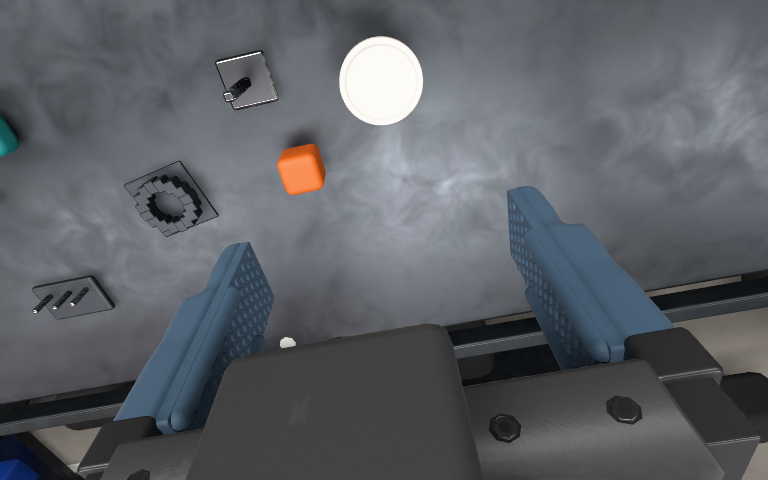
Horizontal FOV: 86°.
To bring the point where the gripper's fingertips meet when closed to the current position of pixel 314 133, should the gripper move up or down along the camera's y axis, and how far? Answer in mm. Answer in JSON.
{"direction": "up", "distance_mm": 123}

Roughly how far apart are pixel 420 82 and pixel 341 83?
2.97 inches

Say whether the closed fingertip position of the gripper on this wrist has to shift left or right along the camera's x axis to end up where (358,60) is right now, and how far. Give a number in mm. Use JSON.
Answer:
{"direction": "left", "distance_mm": 23}

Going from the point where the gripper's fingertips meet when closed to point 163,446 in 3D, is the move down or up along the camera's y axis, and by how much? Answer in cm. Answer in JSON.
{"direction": "down", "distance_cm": 3.4}

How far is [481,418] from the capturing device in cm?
6.6

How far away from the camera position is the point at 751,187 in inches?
20.71

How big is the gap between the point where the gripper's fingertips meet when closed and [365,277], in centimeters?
42.7

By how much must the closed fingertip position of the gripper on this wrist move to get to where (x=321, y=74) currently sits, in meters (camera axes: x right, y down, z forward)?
(-0.065, -0.177, 0.280)

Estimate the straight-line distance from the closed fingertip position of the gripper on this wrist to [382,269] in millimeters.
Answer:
419

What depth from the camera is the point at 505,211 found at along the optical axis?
0.53 m

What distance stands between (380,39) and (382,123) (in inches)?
3.01

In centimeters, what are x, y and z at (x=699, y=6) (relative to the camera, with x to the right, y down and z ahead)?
(31.5, -23.3, 41.6)

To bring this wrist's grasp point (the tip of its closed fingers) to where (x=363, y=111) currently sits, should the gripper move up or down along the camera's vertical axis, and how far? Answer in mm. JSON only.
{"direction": "up", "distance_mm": 130}

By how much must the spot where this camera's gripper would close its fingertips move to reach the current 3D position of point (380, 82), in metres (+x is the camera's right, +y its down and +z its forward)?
(-0.003, -0.153, 0.240)

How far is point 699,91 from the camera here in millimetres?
460

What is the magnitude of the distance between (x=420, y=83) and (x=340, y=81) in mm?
76

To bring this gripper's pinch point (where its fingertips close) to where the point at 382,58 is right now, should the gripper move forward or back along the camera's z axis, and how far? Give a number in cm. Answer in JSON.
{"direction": "forward", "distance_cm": 22.9}

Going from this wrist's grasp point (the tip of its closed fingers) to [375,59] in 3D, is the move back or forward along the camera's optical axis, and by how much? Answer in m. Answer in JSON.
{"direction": "forward", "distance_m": 0.229}

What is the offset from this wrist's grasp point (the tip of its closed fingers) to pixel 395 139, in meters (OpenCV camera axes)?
(0.014, -0.118, 0.320)

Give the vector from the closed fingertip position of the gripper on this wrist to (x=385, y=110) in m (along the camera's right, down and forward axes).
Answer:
(0.002, -0.131, 0.254)
